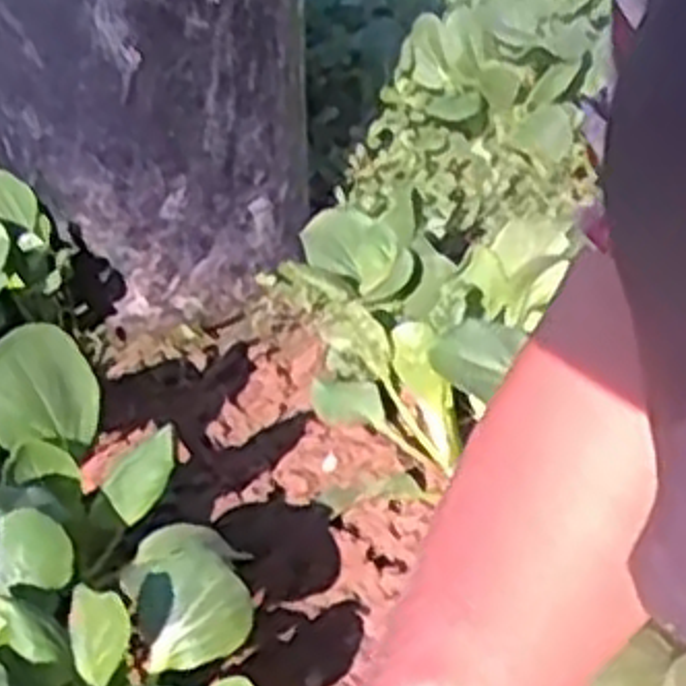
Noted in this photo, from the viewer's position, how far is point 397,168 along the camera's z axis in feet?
4.129

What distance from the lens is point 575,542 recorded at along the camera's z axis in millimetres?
320

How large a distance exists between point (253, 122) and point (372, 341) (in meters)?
0.260

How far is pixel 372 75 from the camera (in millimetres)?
1337

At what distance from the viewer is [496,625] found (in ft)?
1.015

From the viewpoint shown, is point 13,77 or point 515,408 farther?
point 13,77

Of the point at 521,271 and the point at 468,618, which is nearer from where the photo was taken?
the point at 468,618

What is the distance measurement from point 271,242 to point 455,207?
0.191 meters

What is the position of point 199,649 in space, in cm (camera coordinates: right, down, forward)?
(-6.3, 13.5, 55.8)

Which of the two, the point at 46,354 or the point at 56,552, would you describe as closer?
the point at 56,552

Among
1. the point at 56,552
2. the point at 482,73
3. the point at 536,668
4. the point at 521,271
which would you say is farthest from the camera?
the point at 482,73

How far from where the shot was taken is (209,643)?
56.0 cm

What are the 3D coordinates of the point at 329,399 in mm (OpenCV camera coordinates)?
(-9, 39, 866)

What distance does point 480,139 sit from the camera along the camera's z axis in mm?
1283

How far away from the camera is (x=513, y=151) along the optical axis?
4.099ft

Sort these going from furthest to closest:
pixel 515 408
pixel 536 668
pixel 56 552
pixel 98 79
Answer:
pixel 98 79 > pixel 56 552 > pixel 515 408 > pixel 536 668

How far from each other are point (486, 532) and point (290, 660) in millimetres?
371

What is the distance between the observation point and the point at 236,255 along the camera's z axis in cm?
102.4

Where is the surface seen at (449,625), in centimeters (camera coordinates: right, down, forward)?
(2.6, 7.0, 31.5)

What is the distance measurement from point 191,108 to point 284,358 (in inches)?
7.78

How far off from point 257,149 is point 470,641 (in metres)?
0.729

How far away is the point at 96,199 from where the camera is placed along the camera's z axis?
38.00 inches
